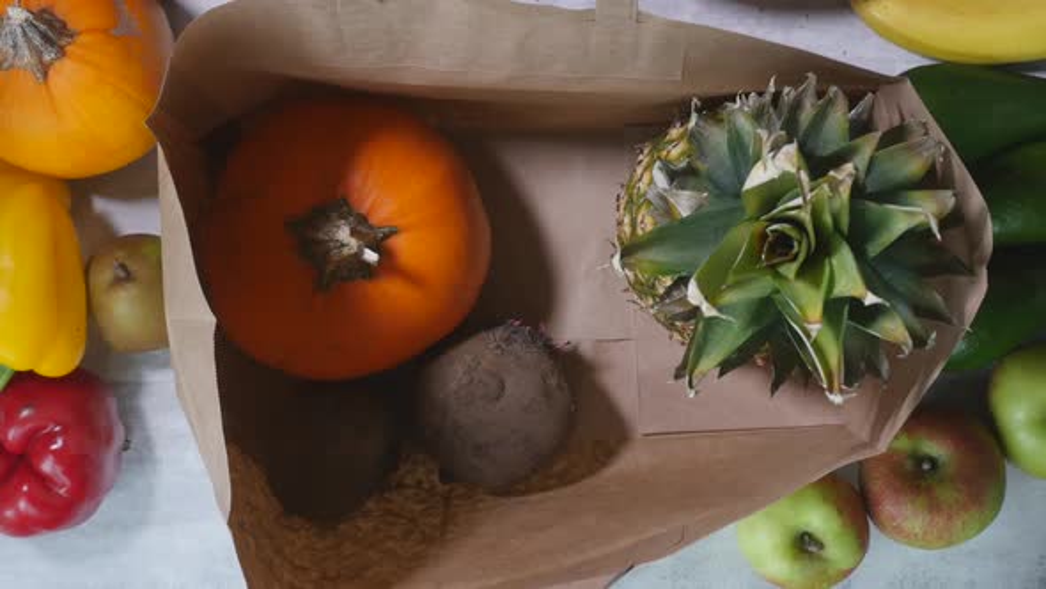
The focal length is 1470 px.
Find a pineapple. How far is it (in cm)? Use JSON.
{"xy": [788, 238], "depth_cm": 63.1}
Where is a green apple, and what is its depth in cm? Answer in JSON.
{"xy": [935, 481], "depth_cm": 83.9}
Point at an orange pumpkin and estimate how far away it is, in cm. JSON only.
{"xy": [341, 240], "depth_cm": 70.8}
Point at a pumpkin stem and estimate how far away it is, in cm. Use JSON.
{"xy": [339, 242], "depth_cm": 70.8}
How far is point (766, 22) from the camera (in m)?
0.812
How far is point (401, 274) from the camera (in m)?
0.735
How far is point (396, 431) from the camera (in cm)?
79.8
